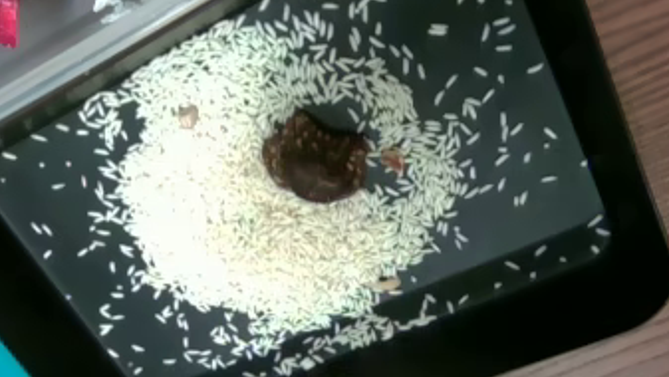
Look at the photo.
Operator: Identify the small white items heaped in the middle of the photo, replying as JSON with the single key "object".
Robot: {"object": "grains of rice"}
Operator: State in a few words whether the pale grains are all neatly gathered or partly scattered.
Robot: piled up, partly scattered
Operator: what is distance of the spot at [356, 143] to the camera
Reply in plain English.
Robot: Somewhere near 271 mm.
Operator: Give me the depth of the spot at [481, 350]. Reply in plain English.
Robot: It's roughly 292 mm from the lens.
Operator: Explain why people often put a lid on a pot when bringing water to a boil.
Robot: A lid traps heat and steam, so the water boils sooner and less energy is wasted.
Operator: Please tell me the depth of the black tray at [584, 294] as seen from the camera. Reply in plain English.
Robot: Somewhere near 291 mm.
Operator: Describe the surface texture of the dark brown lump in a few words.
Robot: bumpy, with lighter flecks
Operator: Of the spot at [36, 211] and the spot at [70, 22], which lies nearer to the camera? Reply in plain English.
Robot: Pretty sure it's the spot at [70, 22].
